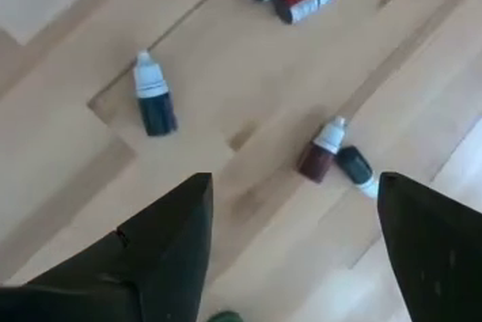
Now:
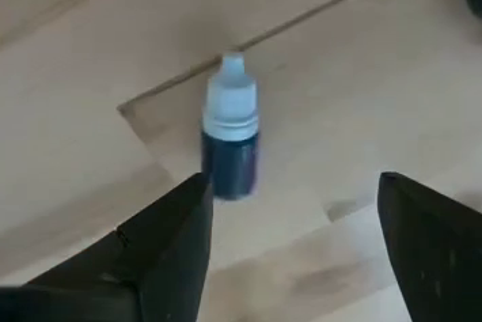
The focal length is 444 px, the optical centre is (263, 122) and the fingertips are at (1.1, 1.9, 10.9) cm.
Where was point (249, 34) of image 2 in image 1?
[149, 41]
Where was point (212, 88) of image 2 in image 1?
[135, 72]
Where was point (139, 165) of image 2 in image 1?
[106, 142]
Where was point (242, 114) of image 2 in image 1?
[154, 79]
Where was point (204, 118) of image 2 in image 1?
[137, 92]
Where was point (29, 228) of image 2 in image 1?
[44, 208]
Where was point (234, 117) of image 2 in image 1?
[150, 82]
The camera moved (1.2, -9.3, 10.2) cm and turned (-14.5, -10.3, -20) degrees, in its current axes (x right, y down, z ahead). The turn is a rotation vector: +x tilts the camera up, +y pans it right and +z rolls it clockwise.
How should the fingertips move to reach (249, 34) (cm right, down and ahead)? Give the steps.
Match in image 1: (149, 41)
Lens distortion: small
Without the rotation = (149, 41) rotated by (14.5, 10.3, 20) degrees = (280, -101)
Shift in y = -101 - 34 = -135 px
Pixels from centre = -101 - 122 = -223 px
Depth = (focal length · move down - pixels from centre · move ahead) / shift = (444 · (-9.3) - (-223) · 10.2) / (-135) = (-4129.2 - (-2274.6)) / (-135) = -1854.6 / (-135) = 13.7 cm
Right of the camera = (x - centre x) · depth / focal length = (249 - 263) · 13.7 / 444 = -0.4 cm
Down from the camera = (y - centre y) · depth / focal length = (34 - 122) · 13.7 / 444 = -2.7 cm
Offset = (right, down, depth) - fingertips = (-0.4, -2.7, 13.7) - (1.1, 1.9, 10.9) = (-1.5, -4.6, 2.8) cm
Would the fingertips close on that exact spot? no
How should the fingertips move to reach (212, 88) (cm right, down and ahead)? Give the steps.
Match in image 1: (135, 72)
Lens distortion: small
Without the rotation = (135, 72) rotated by (14.5, 10.3, 20) degrees = (256, -72)
Shift in y = -72 - 88 = -160 px
Pixels from centre = -72 - 122 = -194 px
Depth = (focal length · move down - pixels from centre · move ahead) / shift = (444 · (-9.3) - (-194) · 10.2) / (-160) = (-4129.2 - (-1978.8)) / (-160) = -2150.4 / (-160) = 13.4 cm
Right of the camera = (x - centre x) · depth / focal length = (212 - 263) · 13.4 / 444 = -1.5 cm
Down from the camera = (y - centre y) · depth / focal length = (88 - 122) · 13.4 / 444 = -1.0 cm
Offset = (right, down, depth) - fingertips = (-1.5, -1.0, 13.4) - (1.1, 1.9, 10.9) = (-2.6, -2.9, 2.5) cm
Would the fingertips close on that exact spot? no
